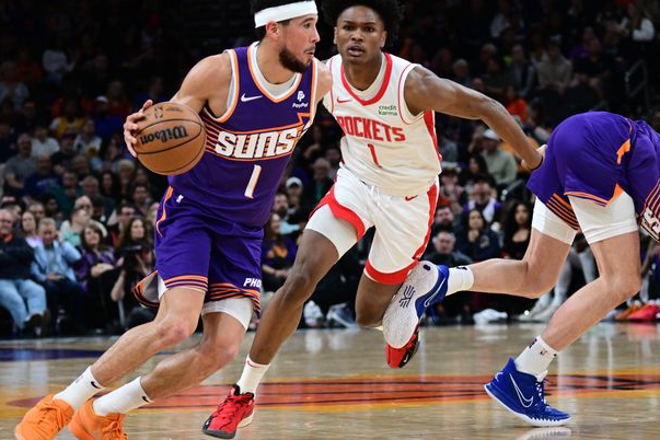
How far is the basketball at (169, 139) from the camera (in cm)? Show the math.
Edge pixels: (169, 101), (169, 176)
Physical size ~ 29.2 cm
Size in the image = 176 - 101 = 75 px
Focal length ~ 1420 px
Depth = focal length * physical size / size in the image = 1420 * 29.2 / 75 = 552.9 cm
